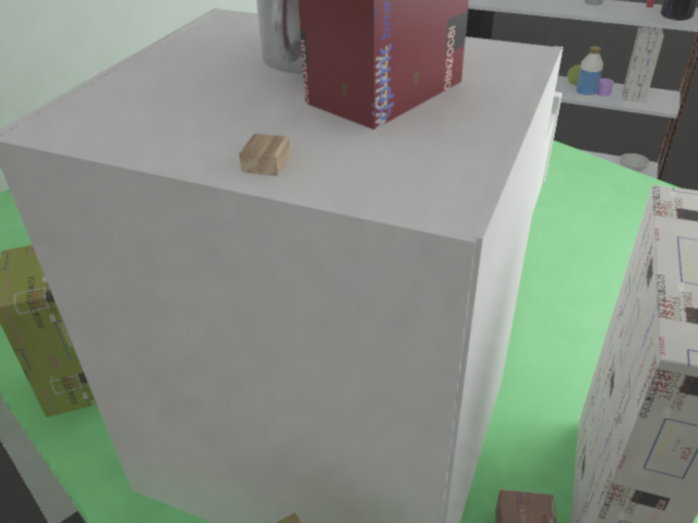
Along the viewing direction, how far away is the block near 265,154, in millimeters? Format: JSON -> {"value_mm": 350}
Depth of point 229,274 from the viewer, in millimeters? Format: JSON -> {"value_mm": 387}
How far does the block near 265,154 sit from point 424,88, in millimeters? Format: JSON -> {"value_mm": 128}
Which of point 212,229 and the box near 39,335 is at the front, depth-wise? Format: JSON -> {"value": "point 212,229"}
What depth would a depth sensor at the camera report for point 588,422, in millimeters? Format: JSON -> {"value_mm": 609}
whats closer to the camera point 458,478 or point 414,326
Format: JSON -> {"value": "point 414,326"}
